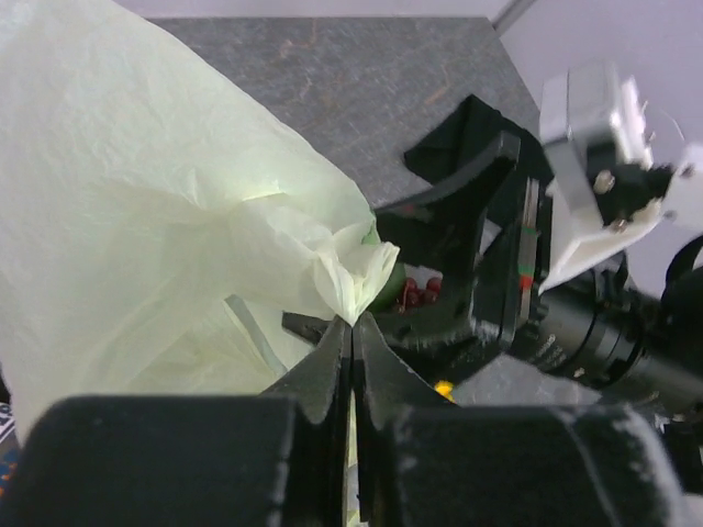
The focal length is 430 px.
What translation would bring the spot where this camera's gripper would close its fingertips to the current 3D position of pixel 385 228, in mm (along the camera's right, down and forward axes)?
(18, -40, 107)

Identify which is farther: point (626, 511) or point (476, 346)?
point (476, 346)

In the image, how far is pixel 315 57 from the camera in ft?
1.983

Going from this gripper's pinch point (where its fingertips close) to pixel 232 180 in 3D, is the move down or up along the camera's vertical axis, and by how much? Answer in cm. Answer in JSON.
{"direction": "up", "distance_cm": 5.6}

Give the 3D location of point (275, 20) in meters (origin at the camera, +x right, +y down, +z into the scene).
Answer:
(-0.114, -0.339, 0.590)

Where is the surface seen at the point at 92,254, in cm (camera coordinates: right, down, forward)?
(-12.3, -0.5, 19.8)

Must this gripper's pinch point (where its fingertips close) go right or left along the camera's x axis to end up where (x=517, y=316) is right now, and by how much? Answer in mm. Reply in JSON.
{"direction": "right", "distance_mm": 62}

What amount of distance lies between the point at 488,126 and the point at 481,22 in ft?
0.989

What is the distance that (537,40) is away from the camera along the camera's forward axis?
0.843 meters

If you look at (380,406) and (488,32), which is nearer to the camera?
(380,406)

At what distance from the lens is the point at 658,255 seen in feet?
2.590

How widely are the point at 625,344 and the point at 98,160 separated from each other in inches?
9.95

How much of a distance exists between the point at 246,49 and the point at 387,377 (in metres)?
0.572

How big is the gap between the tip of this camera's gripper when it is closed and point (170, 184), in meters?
0.105

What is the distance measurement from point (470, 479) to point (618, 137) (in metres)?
0.135

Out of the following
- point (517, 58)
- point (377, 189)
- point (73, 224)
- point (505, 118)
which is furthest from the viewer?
point (517, 58)

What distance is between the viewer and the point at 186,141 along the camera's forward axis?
0.193m

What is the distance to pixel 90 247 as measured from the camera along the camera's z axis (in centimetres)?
19.8

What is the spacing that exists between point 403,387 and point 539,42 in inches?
37.67

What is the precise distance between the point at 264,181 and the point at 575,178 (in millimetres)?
125

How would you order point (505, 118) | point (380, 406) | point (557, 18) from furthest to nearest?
point (557, 18) > point (505, 118) > point (380, 406)

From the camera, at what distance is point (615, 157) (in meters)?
0.134

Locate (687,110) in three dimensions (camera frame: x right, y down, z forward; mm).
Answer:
(541, -255, 698)

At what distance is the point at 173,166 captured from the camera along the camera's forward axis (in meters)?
0.191

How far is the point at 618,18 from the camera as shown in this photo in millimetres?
731

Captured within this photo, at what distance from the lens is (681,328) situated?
0.183 meters

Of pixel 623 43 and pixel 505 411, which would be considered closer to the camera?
pixel 505 411
